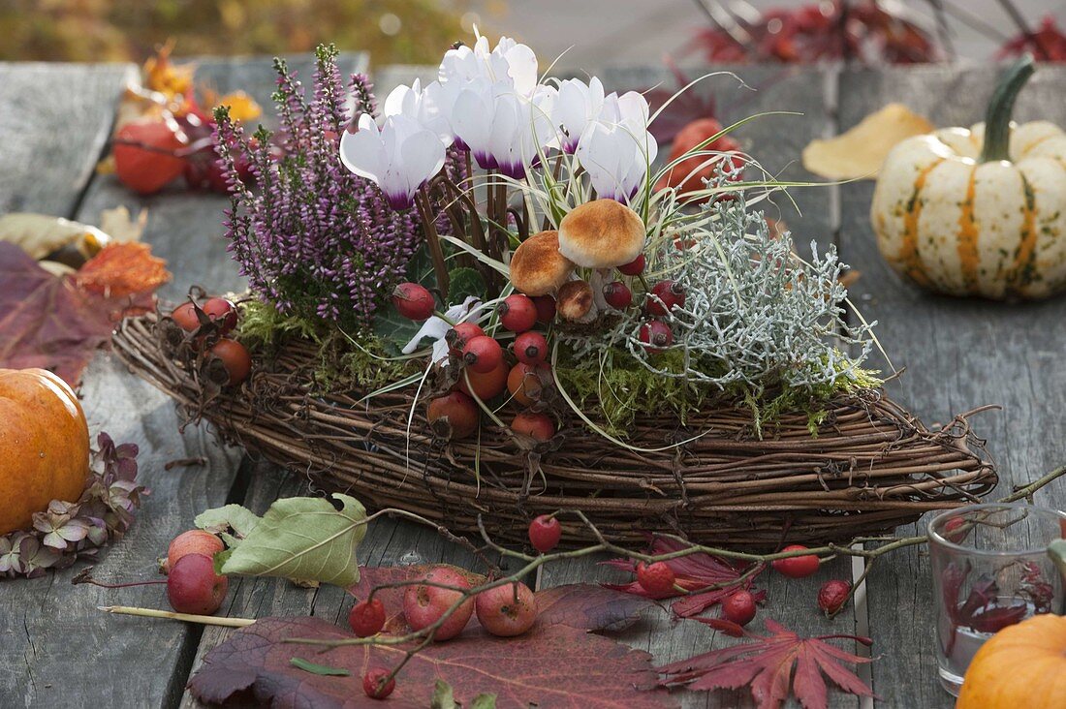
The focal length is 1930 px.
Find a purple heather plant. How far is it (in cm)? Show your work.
Pixel: (311, 204)
Endpoints: (275, 60), (343, 326)
Span in pixels = sqrt((343 - 275)^2 + (326 - 60)^2) = 275 px
True span ≈ 11.8 cm
Distance = focal length * true span / span in pixels = 1930 * 11.8 / 275 = 82.8 cm
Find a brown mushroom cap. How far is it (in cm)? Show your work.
Pixel: (601, 234)
Endpoints: (558, 236), (643, 232)
Span in pixels = sqrt((643 - 558)^2 + (236 - 232)^2) = 85 px
True span ≈ 3.3 cm
Distance = focal length * true span / span in pixels = 1930 * 3.3 / 85 = 74.9 cm
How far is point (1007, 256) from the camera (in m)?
1.01
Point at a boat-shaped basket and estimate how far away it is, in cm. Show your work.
Pixel: (587, 467)
Endpoints: (120, 352), (984, 493)
Span in pixels = sqrt((984 - 120)^2 + (493 - 352)^2) = 875 px
True span ≈ 35.2 cm
Distance = focal length * true span / span in pixels = 1930 * 35.2 / 875 = 77.6 cm
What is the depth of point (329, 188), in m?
0.83
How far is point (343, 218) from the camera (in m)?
0.83
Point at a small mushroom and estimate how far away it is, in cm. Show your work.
Pixel: (540, 264)
Endpoints: (526, 294), (555, 231)
Span in pixels = sqrt((555 - 526)^2 + (294 - 231)^2) = 69 px
True span ≈ 2.7 cm
Distance = focal length * true span / span in pixels = 1930 * 2.7 / 69 = 75.5 cm
